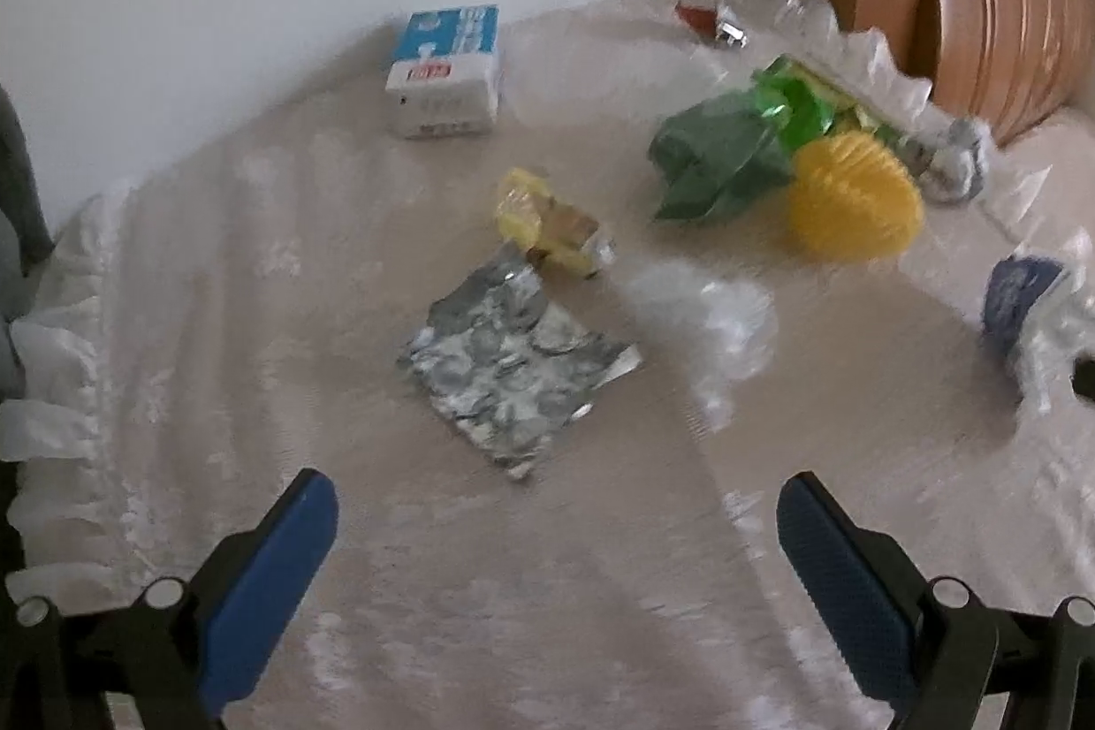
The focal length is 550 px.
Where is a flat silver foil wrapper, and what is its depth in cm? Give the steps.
Position in the image: (518, 360)
Endpoints: (443, 299), (577, 418)
Apparent span = √((577 − 443)² + (418 − 299)²) = 179 px
Physical span ≈ 7.4 cm
Depth = focal length × physical span / apparent span = 550 × 7.4 / 179 = 22.7 cm
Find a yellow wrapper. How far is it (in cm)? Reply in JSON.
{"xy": [550, 223], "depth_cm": 24.8}
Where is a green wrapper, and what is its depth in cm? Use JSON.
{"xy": [717, 155], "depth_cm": 24.3}
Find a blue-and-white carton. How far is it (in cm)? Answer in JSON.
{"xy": [446, 72], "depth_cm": 28.7}
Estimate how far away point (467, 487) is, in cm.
20.9
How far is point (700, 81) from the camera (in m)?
0.345
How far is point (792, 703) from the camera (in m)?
0.158
